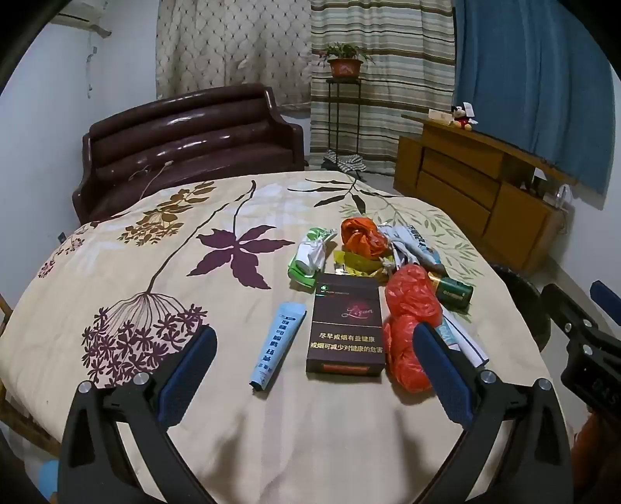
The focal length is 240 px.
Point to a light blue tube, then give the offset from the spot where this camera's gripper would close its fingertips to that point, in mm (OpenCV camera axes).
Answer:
(278,345), offset (-26, 27, 35)

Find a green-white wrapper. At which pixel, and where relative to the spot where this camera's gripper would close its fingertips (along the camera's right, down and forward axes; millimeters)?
(311, 252), offset (-3, -43, 102)

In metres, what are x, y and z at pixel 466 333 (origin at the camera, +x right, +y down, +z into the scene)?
(0.130, 0.062, 0.166)

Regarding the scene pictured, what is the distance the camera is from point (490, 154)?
0.92 metres

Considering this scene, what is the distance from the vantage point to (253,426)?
12.7cm

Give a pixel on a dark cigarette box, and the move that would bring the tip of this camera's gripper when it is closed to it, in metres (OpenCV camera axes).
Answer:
(344, 324), offset (0.023, 0.012, 0.042)

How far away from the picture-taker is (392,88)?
5.495 ft

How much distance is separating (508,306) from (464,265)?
7.8 cm

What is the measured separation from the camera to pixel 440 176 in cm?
138.7

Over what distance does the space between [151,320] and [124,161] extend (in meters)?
2.09

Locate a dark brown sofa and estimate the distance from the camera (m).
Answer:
[186, 144], 1.651 m

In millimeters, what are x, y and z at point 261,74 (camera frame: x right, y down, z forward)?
(-531, -1861, 1796)

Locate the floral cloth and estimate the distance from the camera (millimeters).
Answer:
[136, 240], 300 millimeters

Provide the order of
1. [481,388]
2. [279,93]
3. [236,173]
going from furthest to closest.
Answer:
[279,93]
[236,173]
[481,388]

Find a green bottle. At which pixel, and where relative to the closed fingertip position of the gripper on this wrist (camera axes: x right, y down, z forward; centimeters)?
(454, 291), offset (13.4, -0.6, 6.7)

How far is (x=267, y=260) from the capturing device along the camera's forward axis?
0.26 m

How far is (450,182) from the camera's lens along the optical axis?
1318 mm

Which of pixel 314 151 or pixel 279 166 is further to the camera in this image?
pixel 314 151

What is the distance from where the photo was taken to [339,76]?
1482 millimetres

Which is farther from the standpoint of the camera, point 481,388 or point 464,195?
point 464,195

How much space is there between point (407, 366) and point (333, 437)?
0.07m

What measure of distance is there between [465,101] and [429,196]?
3.069 feet

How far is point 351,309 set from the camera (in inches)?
7.23
